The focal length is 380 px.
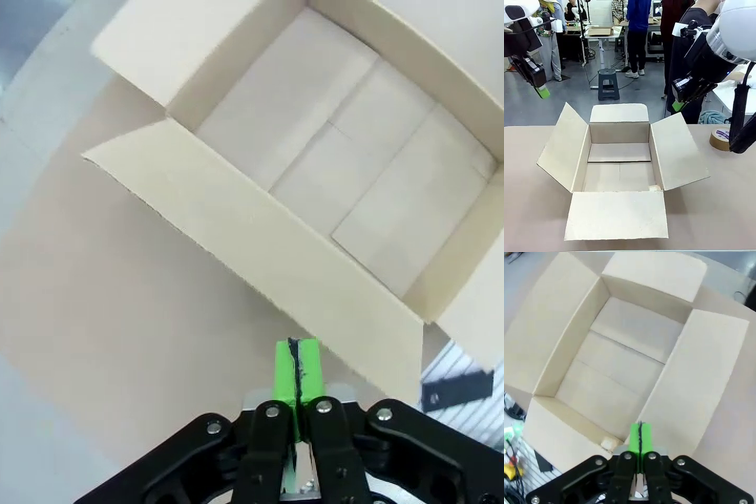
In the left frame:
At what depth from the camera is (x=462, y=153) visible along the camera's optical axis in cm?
44.4

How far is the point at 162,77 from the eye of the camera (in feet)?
1.18

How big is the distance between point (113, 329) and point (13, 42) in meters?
1.71

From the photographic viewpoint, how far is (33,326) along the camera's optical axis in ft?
1.69

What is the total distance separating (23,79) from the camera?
1.26 metres

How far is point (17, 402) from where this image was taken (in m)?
1.31

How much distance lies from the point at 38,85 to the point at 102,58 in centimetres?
121.4

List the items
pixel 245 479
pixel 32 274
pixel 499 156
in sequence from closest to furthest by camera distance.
pixel 245 479
pixel 499 156
pixel 32 274

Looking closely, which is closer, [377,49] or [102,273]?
[377,49]

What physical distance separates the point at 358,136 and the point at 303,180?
0.09 meters

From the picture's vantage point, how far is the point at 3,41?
4.484ft

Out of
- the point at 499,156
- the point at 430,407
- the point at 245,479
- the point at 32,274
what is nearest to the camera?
the point at 245,479

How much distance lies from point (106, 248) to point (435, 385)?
593mm

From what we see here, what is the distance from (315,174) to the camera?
0.46m

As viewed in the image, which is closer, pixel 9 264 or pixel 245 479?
pixel 245 479

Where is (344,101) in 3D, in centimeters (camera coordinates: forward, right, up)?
(45.4, 11.8, 19.5)

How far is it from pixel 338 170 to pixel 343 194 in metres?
0.03

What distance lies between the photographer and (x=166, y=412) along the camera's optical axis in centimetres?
50.4

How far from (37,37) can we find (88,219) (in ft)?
4.93

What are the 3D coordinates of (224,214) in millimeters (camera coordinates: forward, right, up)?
(308, -23, 30)

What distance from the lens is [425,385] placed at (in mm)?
604

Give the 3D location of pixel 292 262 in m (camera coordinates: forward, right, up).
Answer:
(0.313, 0.033, -0.008)

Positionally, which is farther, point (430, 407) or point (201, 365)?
point (430, 407)
